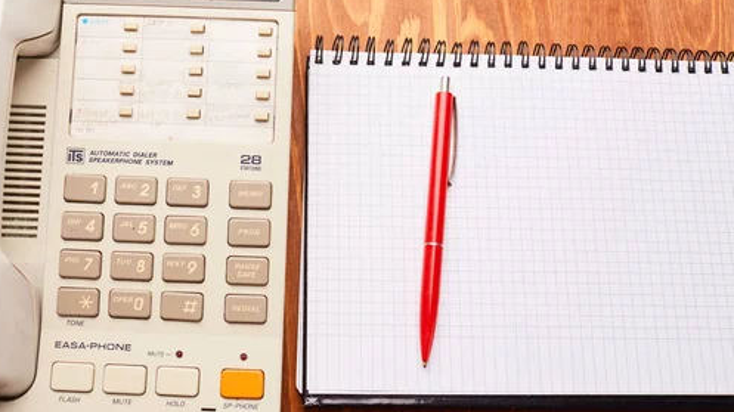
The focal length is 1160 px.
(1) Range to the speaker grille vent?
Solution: 52.4 centimeters
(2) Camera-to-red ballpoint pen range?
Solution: 56.0 centimeters
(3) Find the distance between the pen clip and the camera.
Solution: 57.6 centimeters
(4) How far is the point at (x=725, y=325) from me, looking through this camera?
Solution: 56.4 centimeters
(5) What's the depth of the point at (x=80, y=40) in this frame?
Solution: 53.4 centimeters
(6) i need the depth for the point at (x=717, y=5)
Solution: 61.8 centimeters
